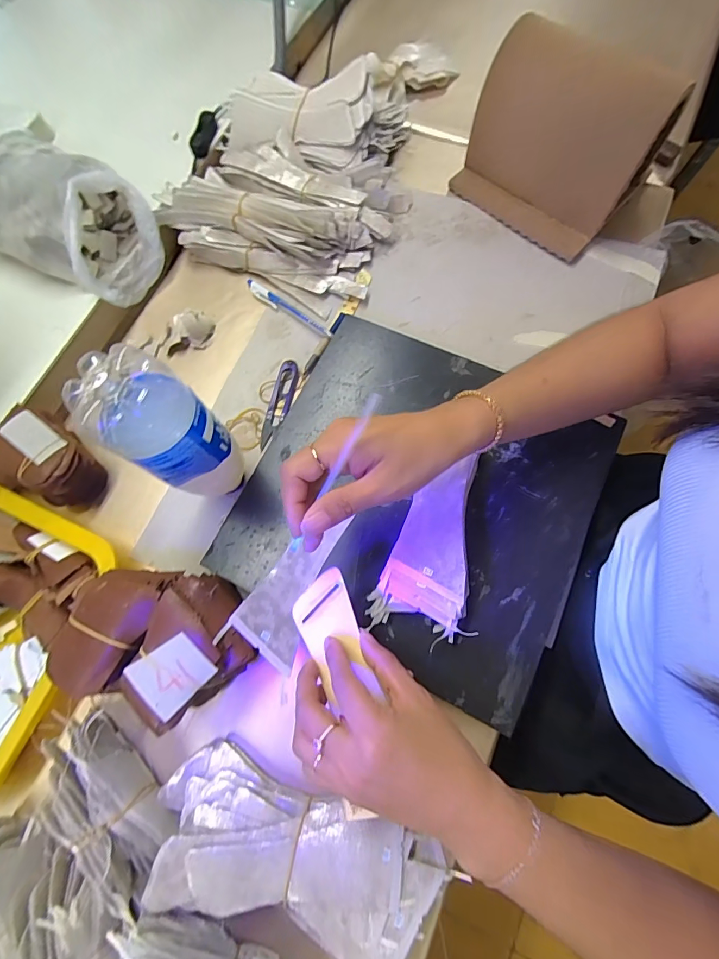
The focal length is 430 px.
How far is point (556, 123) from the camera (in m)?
0.410
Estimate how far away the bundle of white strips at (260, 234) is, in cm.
50.5
